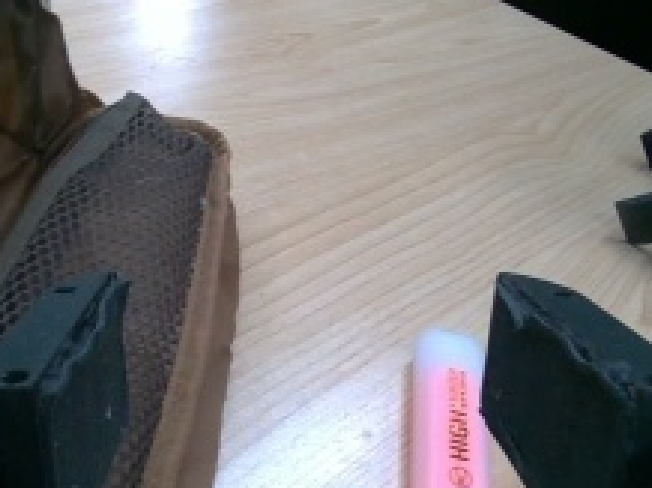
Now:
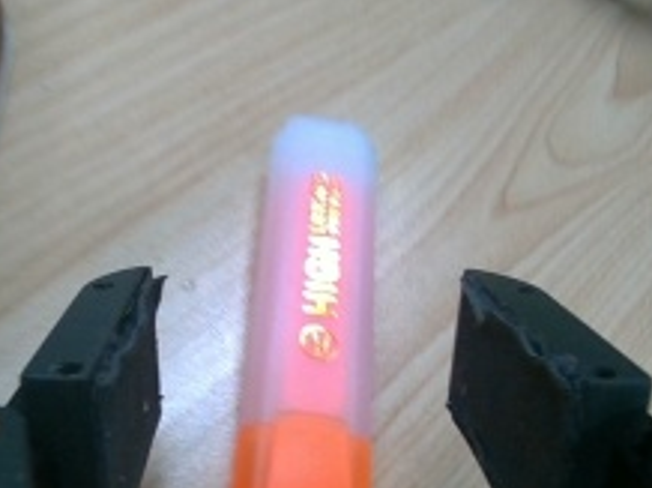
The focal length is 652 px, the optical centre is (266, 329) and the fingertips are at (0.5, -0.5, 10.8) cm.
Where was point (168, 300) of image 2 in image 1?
[349, 445]
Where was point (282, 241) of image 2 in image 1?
[429, 409]
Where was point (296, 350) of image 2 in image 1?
[446, 480]
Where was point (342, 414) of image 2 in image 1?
out of view
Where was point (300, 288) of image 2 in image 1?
[444, 442]
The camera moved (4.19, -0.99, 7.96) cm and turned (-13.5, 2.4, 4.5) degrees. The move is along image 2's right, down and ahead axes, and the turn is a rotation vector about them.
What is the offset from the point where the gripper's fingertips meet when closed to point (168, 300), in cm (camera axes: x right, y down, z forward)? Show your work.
In image 1: (349, 445)
Lens distortion: small
Without the rotation = (349, 445) rotated by (13.5, -2.4, -4.5) degrees = (323, 284)
Disparity in x = 323 − 168 = 155 px
Pixels from centre = 323 − 266 = 57 px
Depth = (focal length × move right − pixels from centre × move ahead) / disparity = (652 × 4.19 − 57 × 7.96) / 155 = (2731.88 − 453.72) / 155 = 2278.16 / 155 = 14.7 cm
Right of the camera = (x − centre x) × depth / focal length = (168 − 266) × 14.7 / 652 = -2.2 cm
Down from the camera = (y − centre y) × depth / focal length = (300 − 329) × 14.7 / 652 = -0.7 cm
Offset = (right, down, depth) − fingertips = (-2.2, -0.7, 14.7) − (0.5, -0.5, 10.8) = (-2.7, -0.2, 3.9) cm
Between the fingers? no
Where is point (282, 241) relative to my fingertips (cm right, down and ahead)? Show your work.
In image 1: (429, 409)
Lens distortion: small
Without the rotation = (429, 409) rotated by (13.5, -2.4, -4.5) degrees = (400, 243)
Disparity in x = 400 − 282 = 118 px
Pixels from centre = 400 − 266 = 134 px
Depth = (focal length × move right − pixels from centre × move ahead) / disparity = (652 × 4.19 − 134 × 7.96) / 118 = (2731.88 − 1066.64) / 118 = 1665.24 / 118 = 14.1 cm
Right of the camera = (x − centre x) × depth / focal length = (282 − 266) × 14.1 / 652 = 0.3 cm
Down from the camera = (y − centre y) × depth / focal length = (241 − 329) × 14.1 / 652 = -1.9 cm
Offset = (right, down, depth) − fingertips = (0.3, -1.9, 14.1) − (0.5, -0.5, 10.8) = (-0.2, -1.4, 3.3) cm
Between the fingers? no
